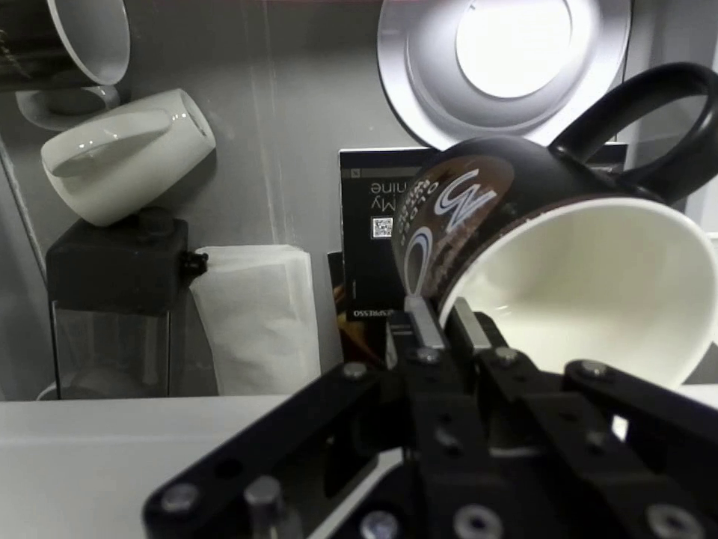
Query: How long does the white cup measure from end to end?
a) 11.2 centimeters
b) 6.6 centimeters
Result: a
Query: Determine whether the dark mug or the saucer is closer to the camera.
a) the saucer
b) the dark mug
Result: b
